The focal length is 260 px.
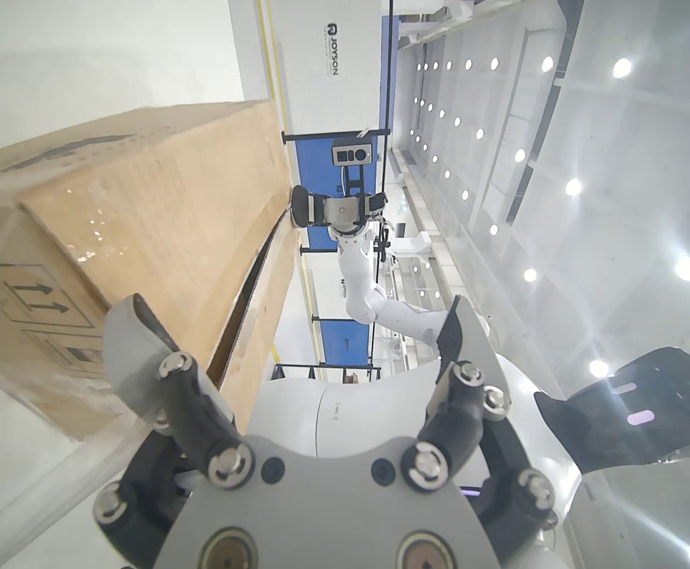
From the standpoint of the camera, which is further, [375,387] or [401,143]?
[401,143]

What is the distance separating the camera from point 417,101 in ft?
21.109

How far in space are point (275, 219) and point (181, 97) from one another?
262 mm

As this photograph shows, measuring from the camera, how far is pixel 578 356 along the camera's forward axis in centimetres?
349.8

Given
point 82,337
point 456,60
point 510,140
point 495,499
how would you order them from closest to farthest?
point 495,499, point 82,337, point 510,140, point 456,60

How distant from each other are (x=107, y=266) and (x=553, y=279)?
5.428m

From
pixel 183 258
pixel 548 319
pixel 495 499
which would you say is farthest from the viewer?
pixel 548 319

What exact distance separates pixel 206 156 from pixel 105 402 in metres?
0.166

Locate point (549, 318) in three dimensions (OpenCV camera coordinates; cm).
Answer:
(359.7, 48.1, 407.2)

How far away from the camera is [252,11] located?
201.6 cm

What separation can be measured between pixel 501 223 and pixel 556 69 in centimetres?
267.1

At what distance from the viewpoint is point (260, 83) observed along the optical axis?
2.269m

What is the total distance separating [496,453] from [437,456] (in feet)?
0.100

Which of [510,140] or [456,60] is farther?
[456,60]

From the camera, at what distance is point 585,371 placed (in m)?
3.353

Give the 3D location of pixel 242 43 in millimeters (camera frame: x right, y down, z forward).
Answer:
(-691, -1942, 1920)

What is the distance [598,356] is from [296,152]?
4.712 meters

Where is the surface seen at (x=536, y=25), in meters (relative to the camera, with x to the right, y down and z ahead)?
(3.605, -4.616, 3.929)

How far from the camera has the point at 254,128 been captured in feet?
0.789

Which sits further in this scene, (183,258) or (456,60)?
(456,60)

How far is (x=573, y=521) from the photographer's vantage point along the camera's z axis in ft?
9.513

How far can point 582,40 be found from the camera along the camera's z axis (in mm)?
3364

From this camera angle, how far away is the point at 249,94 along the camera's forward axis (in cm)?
210.6
